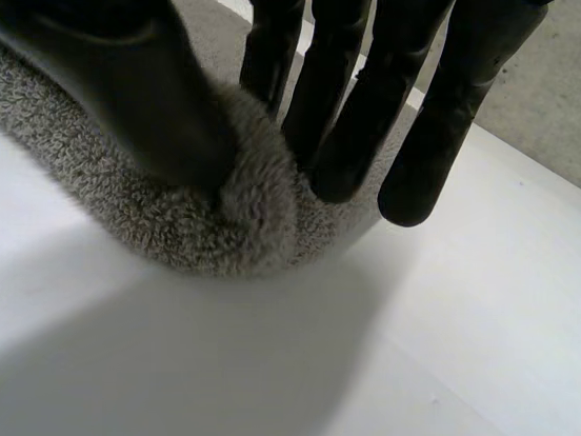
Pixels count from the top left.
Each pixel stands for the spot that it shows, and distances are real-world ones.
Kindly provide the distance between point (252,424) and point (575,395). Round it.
0.14 meters

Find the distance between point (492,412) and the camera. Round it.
0.14 meters

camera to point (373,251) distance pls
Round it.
0.17 meters

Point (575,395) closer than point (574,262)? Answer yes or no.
yes

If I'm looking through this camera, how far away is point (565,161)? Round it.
0.56 meters

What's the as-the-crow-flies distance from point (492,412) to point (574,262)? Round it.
0.19 meters

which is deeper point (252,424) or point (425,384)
point (425,384)

